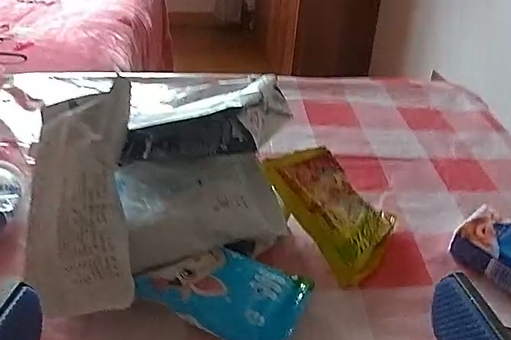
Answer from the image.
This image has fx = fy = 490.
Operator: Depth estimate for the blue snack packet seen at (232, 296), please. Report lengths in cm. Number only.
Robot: 26.4
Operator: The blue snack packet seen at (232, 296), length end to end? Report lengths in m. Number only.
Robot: 0.081
